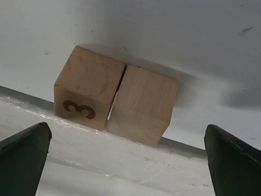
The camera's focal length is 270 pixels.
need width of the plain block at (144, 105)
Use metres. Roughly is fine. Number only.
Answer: 0.03
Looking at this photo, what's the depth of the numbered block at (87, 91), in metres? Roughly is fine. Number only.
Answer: 0.14
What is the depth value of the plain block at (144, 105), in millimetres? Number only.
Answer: 140
